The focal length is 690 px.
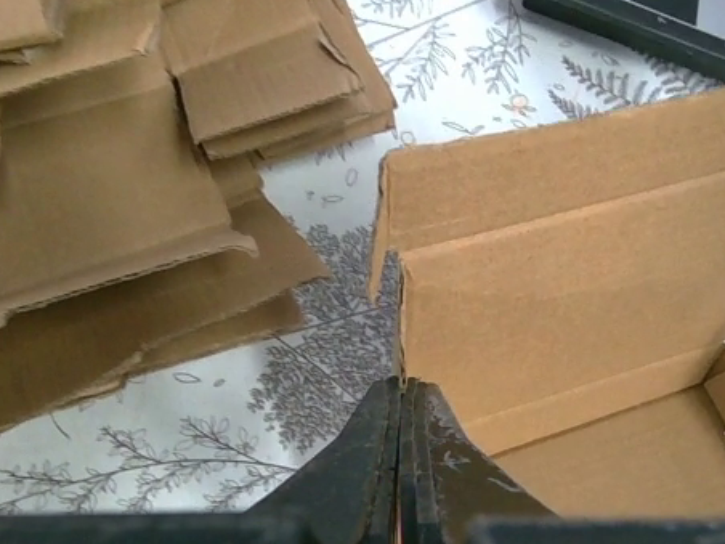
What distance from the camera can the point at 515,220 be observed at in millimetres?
144

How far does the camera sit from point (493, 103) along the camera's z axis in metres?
0.301

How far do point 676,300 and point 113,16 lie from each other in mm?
178

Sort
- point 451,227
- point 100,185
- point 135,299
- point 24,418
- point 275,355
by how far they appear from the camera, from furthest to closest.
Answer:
point 275,355 > point 100,185 > point 135,299 > point 24,418 > point 451,227

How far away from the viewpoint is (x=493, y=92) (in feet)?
0.992

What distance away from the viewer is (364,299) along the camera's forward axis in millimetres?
269

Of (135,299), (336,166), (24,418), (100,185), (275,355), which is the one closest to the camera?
(24,418)

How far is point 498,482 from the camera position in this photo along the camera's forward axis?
0.087m

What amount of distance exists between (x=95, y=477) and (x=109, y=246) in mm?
79

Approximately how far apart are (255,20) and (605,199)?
0.532 feet

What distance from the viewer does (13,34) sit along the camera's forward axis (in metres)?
0.182

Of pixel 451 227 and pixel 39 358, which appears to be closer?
pixel 451 227

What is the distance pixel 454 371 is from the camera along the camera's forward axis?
0.177 m

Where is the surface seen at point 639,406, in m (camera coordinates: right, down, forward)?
(0.103, 0.050, 0.247)

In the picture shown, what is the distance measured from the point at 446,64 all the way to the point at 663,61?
112 millimetres

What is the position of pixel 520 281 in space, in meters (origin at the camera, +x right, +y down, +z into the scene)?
(0.037, 0.002, 0.160)

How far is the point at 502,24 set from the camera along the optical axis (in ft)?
1.023

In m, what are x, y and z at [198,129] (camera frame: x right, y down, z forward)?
(-0.049, -0.043, 0.215)

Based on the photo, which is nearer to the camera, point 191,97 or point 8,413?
point 8,413

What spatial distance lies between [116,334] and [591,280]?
0.130m

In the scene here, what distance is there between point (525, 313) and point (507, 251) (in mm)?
28

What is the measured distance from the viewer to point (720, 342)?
0.743 feet
